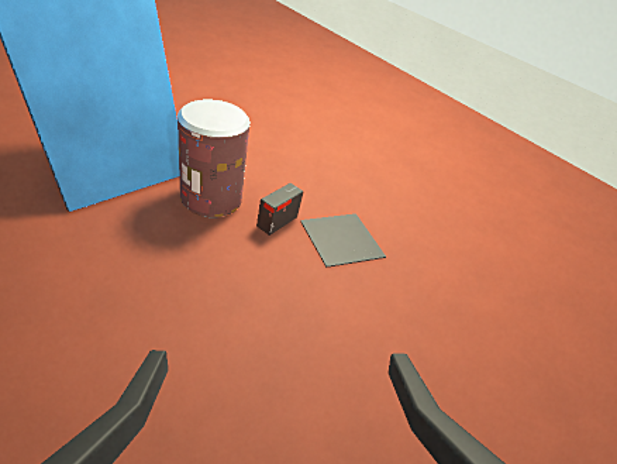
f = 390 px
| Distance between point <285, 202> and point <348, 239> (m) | 0.091 metres |
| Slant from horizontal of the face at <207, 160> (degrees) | 90° |
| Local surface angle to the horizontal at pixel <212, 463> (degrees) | 0° |
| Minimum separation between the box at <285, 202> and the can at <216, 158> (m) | 0.032 metres |
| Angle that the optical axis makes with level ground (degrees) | 40° |
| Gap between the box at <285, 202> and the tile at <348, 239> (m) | 0.007 metres |
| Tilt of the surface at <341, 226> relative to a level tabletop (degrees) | 0° |
